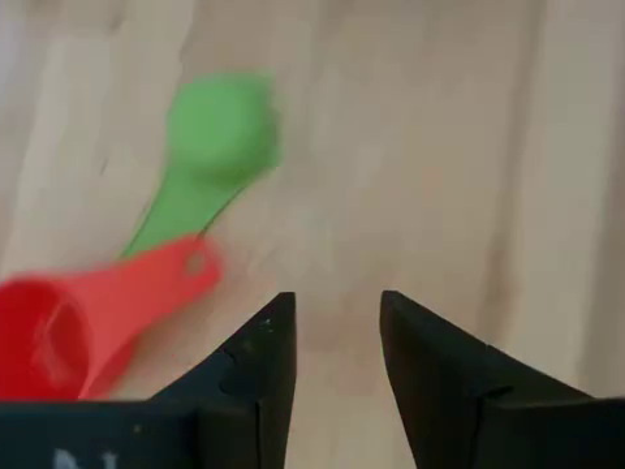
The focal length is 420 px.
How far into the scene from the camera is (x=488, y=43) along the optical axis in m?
0.233

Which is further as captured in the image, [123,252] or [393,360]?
[123,252]

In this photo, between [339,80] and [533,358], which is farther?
[339,80]

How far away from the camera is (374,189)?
23.2 cm

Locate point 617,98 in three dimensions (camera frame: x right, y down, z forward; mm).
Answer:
(159, -71, 223)

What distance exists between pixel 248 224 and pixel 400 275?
8.8 cm

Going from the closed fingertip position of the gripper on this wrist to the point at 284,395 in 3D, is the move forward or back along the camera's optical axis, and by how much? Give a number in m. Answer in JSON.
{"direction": "back", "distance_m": 0.031}

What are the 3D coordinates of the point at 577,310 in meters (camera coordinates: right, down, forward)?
(0.133, 0.038, 0.214)

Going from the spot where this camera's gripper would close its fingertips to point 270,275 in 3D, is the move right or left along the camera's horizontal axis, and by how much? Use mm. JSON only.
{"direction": "left", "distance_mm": 30}

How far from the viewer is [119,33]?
0.260m

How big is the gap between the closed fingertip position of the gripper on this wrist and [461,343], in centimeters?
4.0

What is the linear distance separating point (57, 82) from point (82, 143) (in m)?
0.045

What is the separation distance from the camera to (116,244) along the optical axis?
245 millimetres

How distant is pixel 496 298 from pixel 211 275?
0.489ft

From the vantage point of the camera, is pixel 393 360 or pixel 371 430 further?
pixel 371 430

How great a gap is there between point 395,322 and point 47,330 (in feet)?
0.757

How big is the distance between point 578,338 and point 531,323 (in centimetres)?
2.3

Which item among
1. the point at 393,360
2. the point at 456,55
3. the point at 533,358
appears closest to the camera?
the point at 393,360

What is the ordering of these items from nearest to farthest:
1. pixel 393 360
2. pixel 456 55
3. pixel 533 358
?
pixel 393 360 → pixel 533 358 → pixel 456 55

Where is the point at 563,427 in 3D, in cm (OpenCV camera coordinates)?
(2.4, 1.9, 4.1)

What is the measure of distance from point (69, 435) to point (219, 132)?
19.5cm

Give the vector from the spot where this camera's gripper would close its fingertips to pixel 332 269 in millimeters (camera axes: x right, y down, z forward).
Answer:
(4, -1, 120)

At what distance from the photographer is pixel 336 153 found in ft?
0.776

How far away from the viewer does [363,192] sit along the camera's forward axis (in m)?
0.232

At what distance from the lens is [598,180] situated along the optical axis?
22.0 cm

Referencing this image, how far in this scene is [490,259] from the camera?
221 millimetres

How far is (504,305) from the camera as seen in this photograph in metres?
0.218
